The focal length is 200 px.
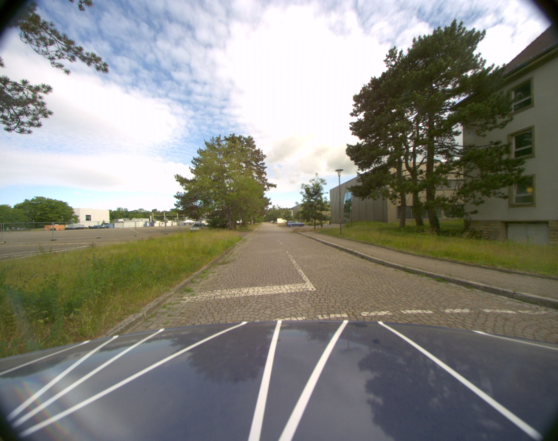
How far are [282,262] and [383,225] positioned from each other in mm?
23870

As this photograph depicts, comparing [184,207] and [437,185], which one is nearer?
[437,185]

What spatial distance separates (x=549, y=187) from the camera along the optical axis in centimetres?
1305

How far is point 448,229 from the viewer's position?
1902cm

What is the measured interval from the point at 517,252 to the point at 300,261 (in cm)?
738

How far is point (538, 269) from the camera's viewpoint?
518 centimetres

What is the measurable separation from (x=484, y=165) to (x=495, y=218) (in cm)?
721

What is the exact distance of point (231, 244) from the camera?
13.1 meters

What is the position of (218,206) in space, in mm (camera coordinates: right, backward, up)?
(-8660, -27699, 2321)

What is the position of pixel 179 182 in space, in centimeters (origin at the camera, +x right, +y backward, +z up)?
(-1894, -3700, 761)

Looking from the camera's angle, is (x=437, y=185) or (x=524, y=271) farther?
(x=437, y=185)

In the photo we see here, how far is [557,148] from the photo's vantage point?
12.7 m

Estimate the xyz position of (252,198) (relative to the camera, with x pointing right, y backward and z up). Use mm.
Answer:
(-3744, -26930, 3308)

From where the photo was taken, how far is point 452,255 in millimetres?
6841

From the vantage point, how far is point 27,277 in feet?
17.1

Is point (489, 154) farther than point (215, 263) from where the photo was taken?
Yes

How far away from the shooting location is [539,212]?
44.7ft

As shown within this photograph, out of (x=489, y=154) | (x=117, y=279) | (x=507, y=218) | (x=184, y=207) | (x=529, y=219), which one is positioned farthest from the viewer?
(x=184, y=207)

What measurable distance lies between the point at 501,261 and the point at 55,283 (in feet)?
39.7

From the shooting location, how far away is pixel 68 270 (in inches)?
203

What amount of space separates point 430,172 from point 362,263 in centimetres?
1529

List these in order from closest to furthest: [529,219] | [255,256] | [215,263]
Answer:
[215,263], [255,256], [529,219]

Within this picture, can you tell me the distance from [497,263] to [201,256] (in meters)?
10.2
